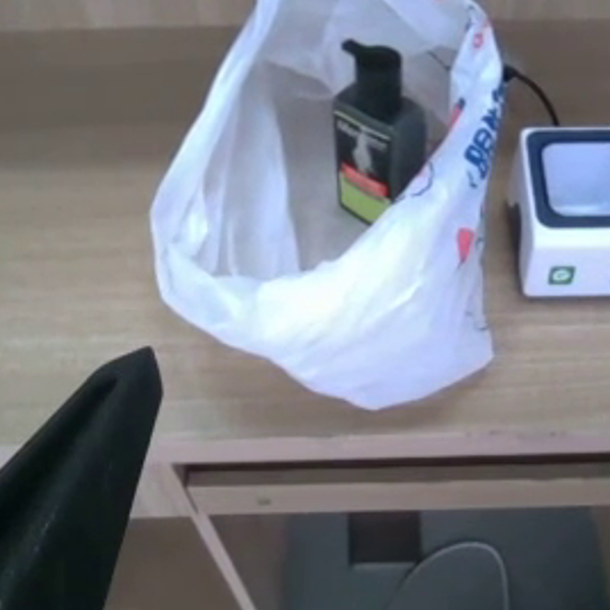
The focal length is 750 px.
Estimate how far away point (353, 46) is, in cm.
49.1
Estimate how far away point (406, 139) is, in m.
0.512
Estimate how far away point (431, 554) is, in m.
1.184
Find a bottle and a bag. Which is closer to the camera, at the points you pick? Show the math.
Bottle: at (381, 126), depth ~ 50.3 cm
Bag: at (328, 294), depth ~ 42.5 cm
Compare the depths: 42.5 < 50.3
Closer to the camera: bag
